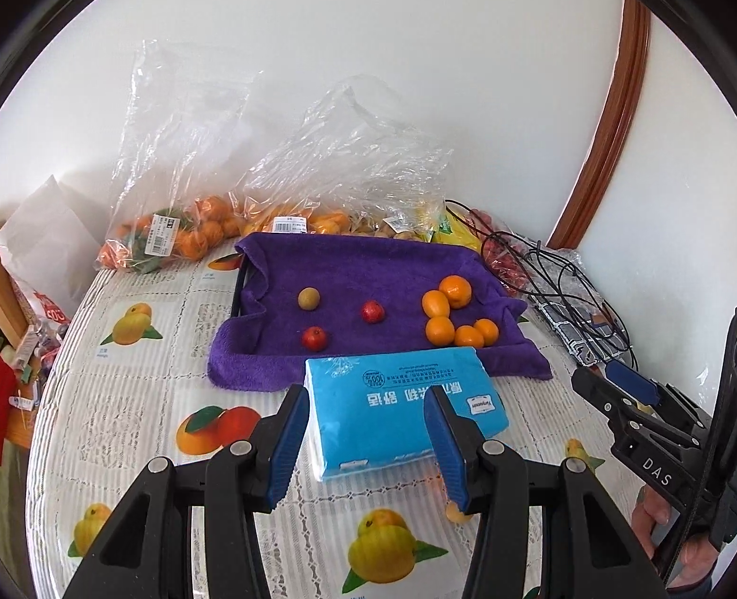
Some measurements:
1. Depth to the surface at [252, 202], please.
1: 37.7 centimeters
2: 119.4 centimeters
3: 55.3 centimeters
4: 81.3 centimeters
1: 37.7 centimeters
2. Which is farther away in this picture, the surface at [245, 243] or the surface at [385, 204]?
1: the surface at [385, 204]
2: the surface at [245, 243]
1: the surface at [385, 204]
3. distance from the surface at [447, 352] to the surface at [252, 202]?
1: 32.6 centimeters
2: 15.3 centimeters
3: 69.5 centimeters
1: 32.6 centimeters
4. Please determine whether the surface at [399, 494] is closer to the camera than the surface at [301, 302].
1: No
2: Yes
2: Yes
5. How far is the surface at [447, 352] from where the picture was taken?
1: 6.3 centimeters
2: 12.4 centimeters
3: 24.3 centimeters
3: 24.3 centimeters
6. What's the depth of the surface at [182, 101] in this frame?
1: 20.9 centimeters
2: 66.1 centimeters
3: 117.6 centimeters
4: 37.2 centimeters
1: 20.9 centimeters
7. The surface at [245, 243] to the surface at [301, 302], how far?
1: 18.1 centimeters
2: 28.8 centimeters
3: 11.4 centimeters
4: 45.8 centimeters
3: 11.4 centimeters
